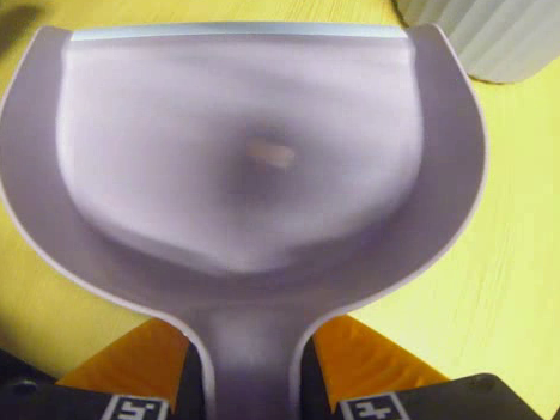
more distant: pixel (361, 254) or pixel (488, 104) - pixel (488, 104)
depth order pixel (493, 382) vs pixel (290, 132) - farther - pixel (290, 132)
pixel (145, 115) z distance from camera - 6.6 inches
